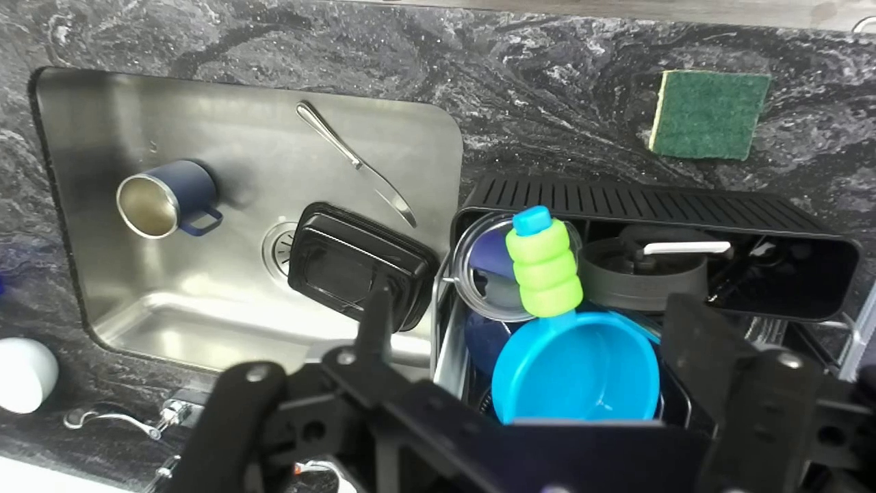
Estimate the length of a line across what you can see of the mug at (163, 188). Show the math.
Physical size ~ 8.4 cm
Opposite edges: (157, 167), (176, 228)
Apparent size = sqrt((176 - 157)**2 + (228 - 167)**2) = 64 px
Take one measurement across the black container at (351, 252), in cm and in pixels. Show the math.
Physical size ~ 14.5 cm
Opposite edges: (342, 313), (380, 224)
Apparent size = sqrt((380 - 342)**2 + (313 - 224)**2) = 97 px
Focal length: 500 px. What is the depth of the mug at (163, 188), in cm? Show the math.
Distance from the camera = focal length * physical size / apparent size = 500 * 8.4 / 64 = 65.6 cm
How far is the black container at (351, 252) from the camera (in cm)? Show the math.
Distance from the camera = focal length * physical size / apparent size = 500 * 14.5 / 97 = 74.7 cm
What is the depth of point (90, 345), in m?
0.730
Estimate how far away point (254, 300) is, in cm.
81.1
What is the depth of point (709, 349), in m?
0.135
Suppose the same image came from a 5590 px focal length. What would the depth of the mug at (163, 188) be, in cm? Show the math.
Distance from the camera = focal length * physical size / apparent size = 5590 * 8.4 / 64 = 733.7 cm
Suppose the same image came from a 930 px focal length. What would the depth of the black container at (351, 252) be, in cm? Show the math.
Distance from the camera = focal length * physical size / apparent size = 930 * 14.5 / 97 = 139.0 cm
